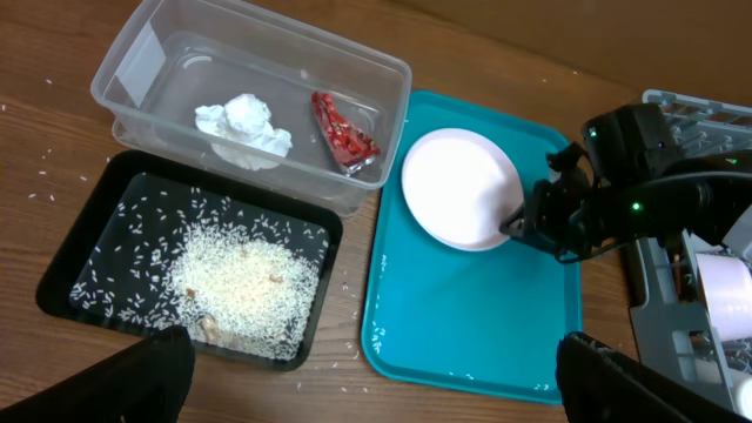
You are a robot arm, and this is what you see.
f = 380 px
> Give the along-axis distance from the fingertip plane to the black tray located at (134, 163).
~34.5 centimetres.
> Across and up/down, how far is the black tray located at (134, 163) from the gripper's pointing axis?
Left by 28.0 centimetres, down by 6.9 centimetres.
